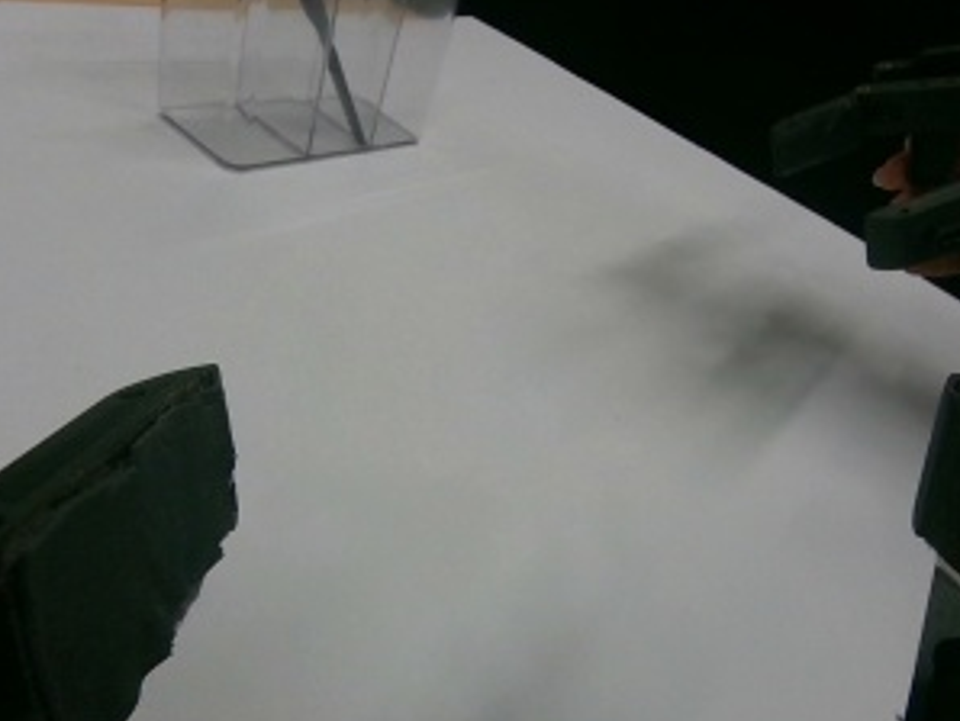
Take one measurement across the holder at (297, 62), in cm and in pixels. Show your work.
Actual span ≈ 13.4 cm
Edge pixels: (159, 77), (436, 77)
Span in the image = 436 − 159 = 277 px
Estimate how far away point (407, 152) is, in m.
0.39
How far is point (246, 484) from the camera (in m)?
0.19
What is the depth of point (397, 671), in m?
0.17
